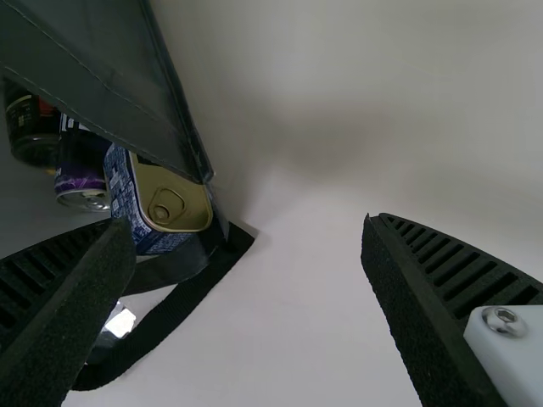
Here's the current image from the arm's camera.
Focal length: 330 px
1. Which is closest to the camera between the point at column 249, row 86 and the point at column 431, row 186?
That's the point at column 431, row 186.
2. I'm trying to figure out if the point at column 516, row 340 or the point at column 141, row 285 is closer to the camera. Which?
I'd say the point at column 516, row 340.
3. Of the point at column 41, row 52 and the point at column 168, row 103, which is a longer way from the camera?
The point at column 168, row 103 sits farther back.
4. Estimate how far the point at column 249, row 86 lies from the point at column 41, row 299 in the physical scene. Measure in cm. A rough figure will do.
24 centimetres
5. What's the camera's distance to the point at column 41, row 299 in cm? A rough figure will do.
It's 7 centimetres away.
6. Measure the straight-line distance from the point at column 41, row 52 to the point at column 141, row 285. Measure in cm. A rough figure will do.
They're about 17 centimetres apart.
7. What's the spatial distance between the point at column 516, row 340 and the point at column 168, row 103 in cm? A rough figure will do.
Roughly 20 centimetres in a straight line.
